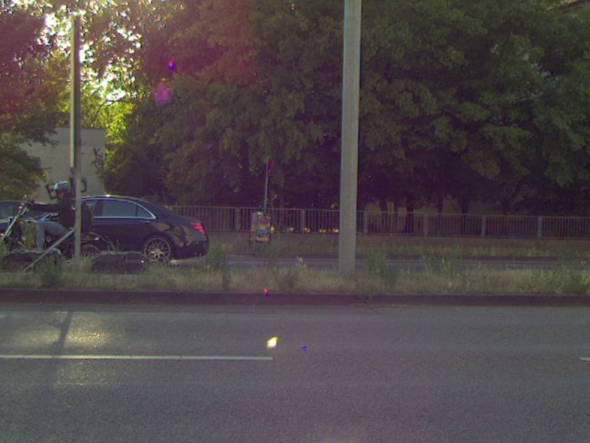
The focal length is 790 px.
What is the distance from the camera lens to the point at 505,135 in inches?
1057

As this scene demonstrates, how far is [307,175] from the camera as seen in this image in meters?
29.1

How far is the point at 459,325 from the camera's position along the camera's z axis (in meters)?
8.86

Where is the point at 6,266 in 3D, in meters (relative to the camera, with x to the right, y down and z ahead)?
(-3.90, 0.58, 10.43)

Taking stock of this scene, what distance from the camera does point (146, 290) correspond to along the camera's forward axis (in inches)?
398

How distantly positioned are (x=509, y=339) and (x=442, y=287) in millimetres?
2928

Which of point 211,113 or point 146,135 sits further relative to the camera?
point 146,135

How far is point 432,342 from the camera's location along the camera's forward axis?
800 centimetres

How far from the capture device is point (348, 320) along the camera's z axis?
8952mm

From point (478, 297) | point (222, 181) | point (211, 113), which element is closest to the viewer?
point (478, 297)

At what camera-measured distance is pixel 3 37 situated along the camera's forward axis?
85.4 ft

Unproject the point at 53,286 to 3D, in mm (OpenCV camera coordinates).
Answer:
(-3065, 793, 9852)

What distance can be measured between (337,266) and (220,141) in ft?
48.6

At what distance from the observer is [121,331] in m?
7.83

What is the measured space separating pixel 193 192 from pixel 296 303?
18193 millimetres

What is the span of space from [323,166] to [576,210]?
1478 centimetres

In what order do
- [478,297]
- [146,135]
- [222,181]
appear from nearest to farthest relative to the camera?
[478,297]
[222,181]
[146,135]

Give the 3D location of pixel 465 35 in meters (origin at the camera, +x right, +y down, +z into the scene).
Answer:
(7.05, -7.53, 33.69)

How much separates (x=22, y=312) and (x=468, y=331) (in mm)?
4869

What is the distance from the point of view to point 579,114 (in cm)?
2791

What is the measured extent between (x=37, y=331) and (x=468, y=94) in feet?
87.1

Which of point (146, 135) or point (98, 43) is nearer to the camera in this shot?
point (146, 135)

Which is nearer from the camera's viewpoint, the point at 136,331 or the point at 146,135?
the point at 136,331
